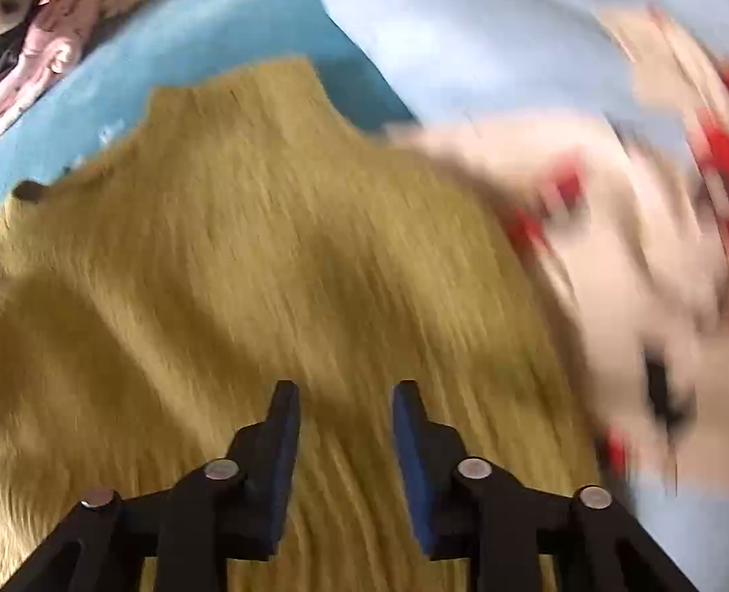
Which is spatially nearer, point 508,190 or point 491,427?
point 491,427

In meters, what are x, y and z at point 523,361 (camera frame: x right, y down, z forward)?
(0.056, 0.023, 0.136)

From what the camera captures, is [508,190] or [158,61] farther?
[158,61]

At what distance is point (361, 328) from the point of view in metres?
0.157

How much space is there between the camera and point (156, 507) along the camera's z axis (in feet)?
0.223

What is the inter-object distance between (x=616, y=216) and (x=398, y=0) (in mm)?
176

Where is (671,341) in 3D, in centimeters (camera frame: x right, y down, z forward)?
(10.9, 1.7, 11.5)

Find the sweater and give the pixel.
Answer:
(245, 330)

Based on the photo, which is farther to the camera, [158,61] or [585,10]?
[158,61]

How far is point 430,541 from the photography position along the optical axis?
0.219ft

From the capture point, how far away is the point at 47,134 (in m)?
0.313

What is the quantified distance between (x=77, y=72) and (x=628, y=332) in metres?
0.558

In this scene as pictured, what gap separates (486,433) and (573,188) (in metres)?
0.096

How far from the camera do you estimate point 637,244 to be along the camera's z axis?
0.122 meters

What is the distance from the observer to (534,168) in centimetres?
15.0

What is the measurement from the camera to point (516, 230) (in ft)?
0.499

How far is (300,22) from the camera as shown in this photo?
26.9 cm

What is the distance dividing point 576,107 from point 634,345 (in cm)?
9.8
